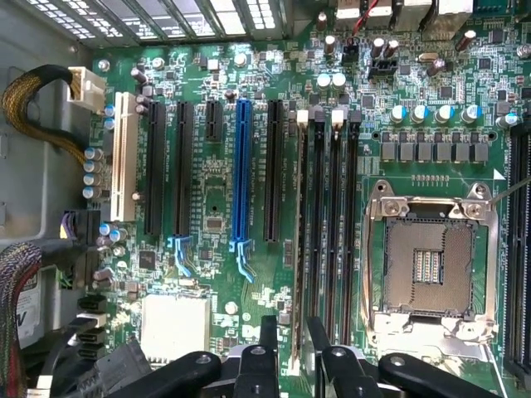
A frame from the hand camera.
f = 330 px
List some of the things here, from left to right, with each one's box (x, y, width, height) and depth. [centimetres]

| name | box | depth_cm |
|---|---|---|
| braided cable bundle | [2, 65, 83, 99] | 16.7 |
| white power connector | [67, 67, 39, 46] | 22.0 |
| green computer motherboard | [94, 17, 437, 380] | 21.2 |

